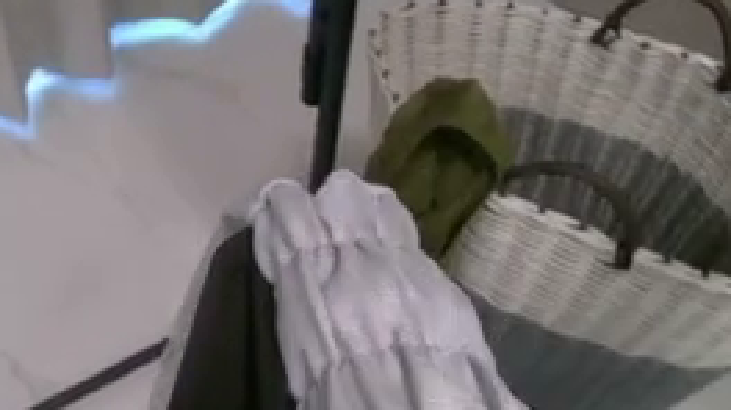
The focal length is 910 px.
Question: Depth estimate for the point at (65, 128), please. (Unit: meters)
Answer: 1.48

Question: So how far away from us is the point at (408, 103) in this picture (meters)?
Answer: 0.86

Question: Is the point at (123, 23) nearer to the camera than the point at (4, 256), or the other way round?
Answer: point at (4, 256)

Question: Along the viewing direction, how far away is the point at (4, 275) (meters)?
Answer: 1.27

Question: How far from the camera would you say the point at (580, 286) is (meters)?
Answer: 0.88

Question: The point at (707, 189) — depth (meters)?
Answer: 1.09

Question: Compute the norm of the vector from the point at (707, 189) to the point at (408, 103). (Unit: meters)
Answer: 0.42

